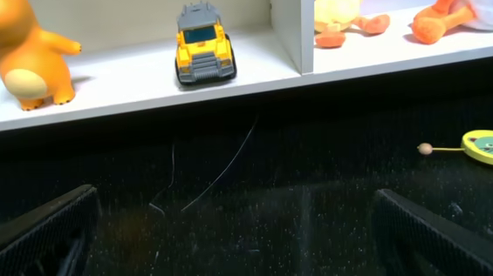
Ignore everything else; how wide is the toy truck in centimetres? Round it. Just the number.
5
